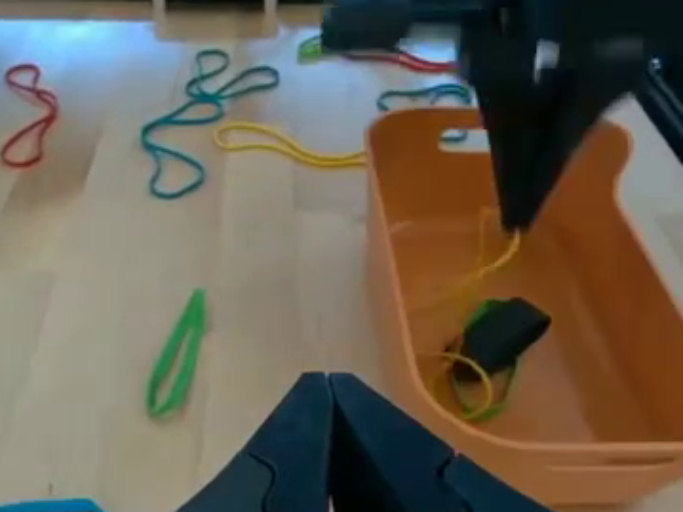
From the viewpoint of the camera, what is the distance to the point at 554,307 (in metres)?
0.359

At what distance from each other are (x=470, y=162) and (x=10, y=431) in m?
0.282

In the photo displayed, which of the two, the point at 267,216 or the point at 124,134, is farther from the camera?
the point at 124,134

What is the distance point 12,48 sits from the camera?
505mm

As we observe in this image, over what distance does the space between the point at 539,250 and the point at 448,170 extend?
0.249 ft

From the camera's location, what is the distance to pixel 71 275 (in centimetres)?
33.5

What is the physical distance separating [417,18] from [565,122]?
0.235ft

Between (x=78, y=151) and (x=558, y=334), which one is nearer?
(x=558, y=334)

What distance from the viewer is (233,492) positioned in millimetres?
62

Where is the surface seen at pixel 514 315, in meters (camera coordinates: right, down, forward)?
(0.086, 0.030, 0.325)

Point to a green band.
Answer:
(474, 389)

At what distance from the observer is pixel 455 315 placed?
34.6cm

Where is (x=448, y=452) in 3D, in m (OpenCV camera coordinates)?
(0.013, 0.024, 0.076)

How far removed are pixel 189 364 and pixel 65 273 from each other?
9.8 cm

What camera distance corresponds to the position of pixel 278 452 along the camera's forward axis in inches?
2.83

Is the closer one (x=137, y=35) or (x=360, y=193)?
(x=360, y=193)

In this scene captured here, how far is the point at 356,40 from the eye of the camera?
24.7 centimetres

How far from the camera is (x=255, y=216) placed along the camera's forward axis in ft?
1.278
